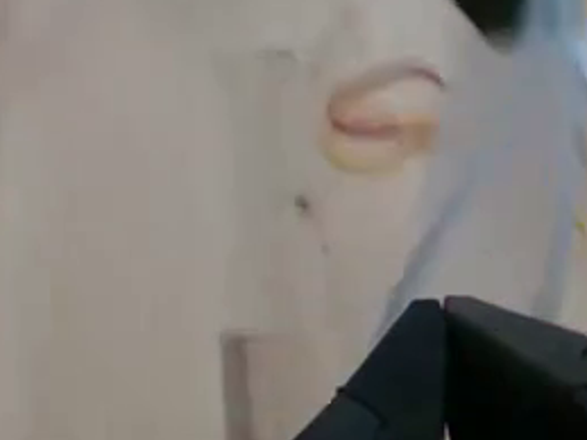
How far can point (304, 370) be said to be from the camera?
0.916 feet

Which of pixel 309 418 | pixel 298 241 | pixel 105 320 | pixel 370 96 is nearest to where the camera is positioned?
pixel 309 418

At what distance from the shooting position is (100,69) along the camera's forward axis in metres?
0.367

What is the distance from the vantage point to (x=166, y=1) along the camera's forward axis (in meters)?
0.397

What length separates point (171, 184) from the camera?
0.327 m

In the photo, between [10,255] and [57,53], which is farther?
[57,53]

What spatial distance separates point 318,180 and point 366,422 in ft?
0.866

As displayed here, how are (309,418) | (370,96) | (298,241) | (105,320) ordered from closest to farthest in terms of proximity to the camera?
(309,418) → (105,320) → (298,241) → (370,96)

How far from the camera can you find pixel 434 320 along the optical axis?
0.094m

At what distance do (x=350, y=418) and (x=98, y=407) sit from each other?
22.0 cm

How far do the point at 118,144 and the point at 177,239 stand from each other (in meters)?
0.059

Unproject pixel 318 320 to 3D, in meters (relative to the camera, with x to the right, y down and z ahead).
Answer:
(0.011, 0.040, 0.291)

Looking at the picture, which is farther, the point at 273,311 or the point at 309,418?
the point at 273,311

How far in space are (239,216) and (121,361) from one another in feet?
0.253

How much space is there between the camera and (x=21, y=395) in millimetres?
274

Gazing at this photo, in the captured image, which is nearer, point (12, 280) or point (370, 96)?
point (12, 280)

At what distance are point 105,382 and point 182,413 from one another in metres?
0.031

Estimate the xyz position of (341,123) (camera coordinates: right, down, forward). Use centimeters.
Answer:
(2.3, -4.6, 35.0)

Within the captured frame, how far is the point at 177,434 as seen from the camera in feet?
0.873

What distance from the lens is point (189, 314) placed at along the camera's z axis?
292 millimetres

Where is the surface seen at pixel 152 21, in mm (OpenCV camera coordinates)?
(-72, -103, 387)

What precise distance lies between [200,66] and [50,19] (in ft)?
0.275

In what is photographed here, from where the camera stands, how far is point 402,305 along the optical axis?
296mm
